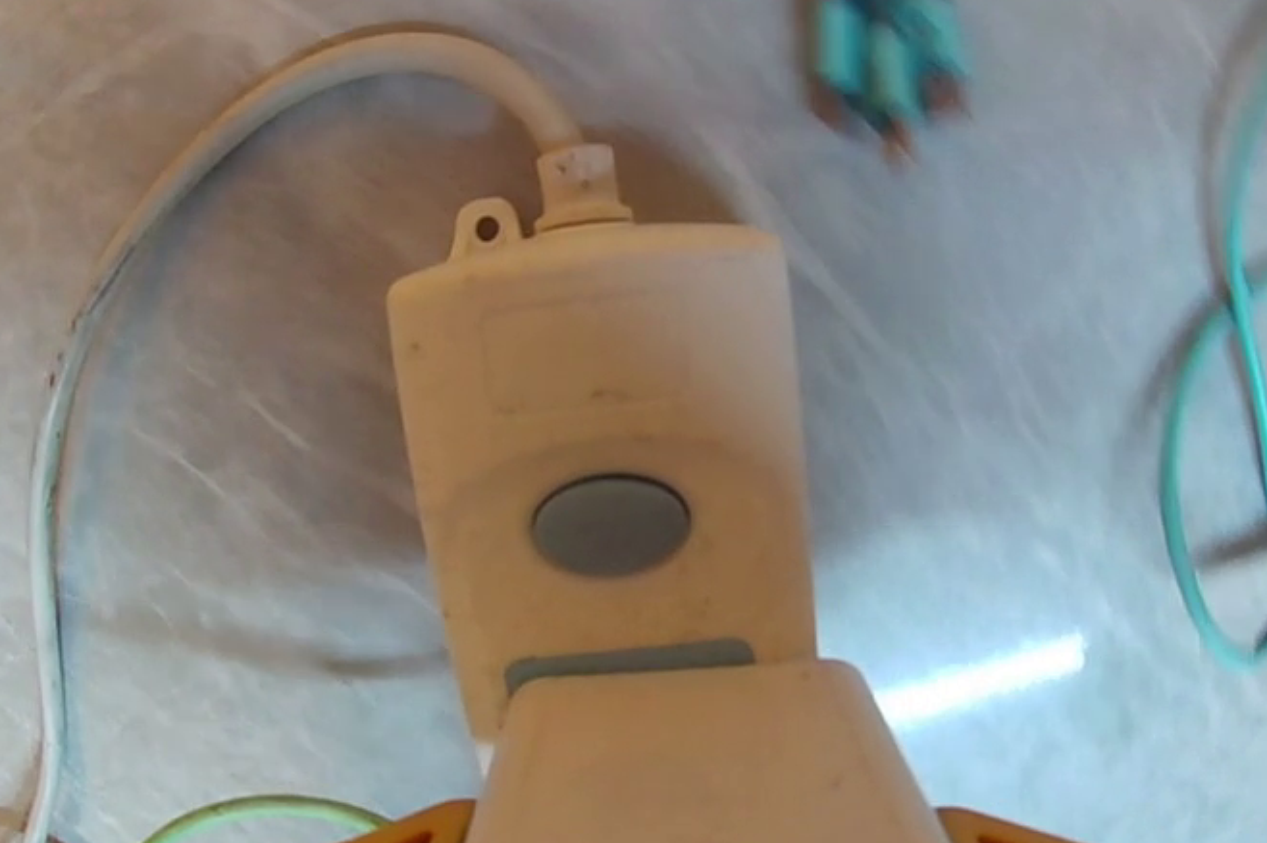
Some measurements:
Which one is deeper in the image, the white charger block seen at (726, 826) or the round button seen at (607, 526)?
The round button
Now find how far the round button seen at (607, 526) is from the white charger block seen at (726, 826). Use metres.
Approx. 0.04 m
